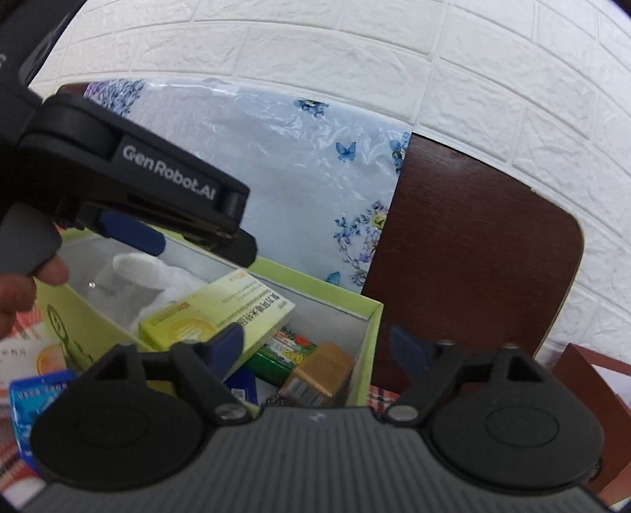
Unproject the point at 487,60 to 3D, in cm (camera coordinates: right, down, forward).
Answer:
(17.0, -19.4, 20.5)

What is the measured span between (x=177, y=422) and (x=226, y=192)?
7.4 cm

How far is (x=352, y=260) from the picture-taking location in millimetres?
260

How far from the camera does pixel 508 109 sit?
21.3 cm

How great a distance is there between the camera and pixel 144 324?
0.163 metres

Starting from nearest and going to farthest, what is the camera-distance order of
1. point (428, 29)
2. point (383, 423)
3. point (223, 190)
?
1. point (383, 423)
2. point (223, 190)
3. point (428, 29)

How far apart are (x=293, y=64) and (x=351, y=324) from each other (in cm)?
26.3

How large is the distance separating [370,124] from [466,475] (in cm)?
24.9

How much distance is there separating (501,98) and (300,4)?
9.15 inches

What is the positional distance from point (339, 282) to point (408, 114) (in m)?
0.171

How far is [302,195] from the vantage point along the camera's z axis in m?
0.258

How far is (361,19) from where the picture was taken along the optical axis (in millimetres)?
224

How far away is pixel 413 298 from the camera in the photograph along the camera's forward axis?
10.09 inches

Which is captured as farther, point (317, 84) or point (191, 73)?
point (191, 73)

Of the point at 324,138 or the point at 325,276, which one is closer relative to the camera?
the point at 324,138

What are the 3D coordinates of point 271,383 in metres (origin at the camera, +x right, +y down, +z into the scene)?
(-0.039, 0.109, 0.233)

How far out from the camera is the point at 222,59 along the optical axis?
10.48 inches

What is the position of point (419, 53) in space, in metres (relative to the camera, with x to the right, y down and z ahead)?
(0.099, -0.197, 0.222)

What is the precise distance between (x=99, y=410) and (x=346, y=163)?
0.241 meters

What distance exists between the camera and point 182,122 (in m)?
0.269

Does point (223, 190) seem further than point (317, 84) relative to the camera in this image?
No

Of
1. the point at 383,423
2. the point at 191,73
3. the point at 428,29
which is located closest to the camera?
the point at 383,423

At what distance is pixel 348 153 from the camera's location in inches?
9.47
